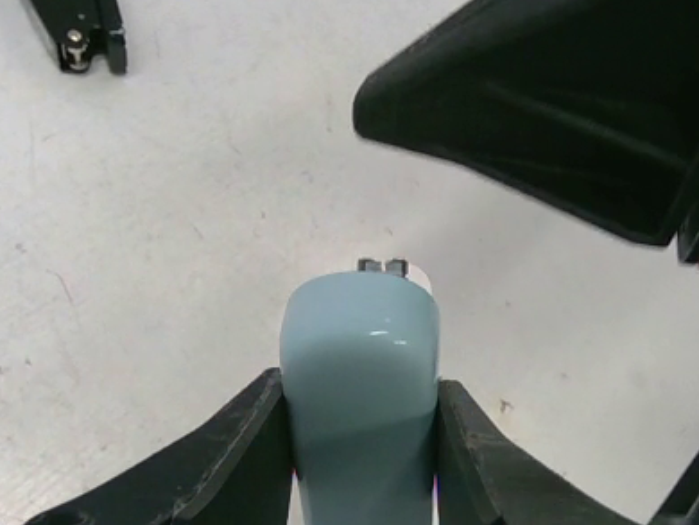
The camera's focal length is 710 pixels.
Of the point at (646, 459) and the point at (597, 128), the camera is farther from the point at (646, 459).
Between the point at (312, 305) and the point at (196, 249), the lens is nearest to the point at (312, 305).
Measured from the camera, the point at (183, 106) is 383 millimeters away.
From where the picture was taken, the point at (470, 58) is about 147 millimeters away.
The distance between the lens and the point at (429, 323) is 122 millimeters.
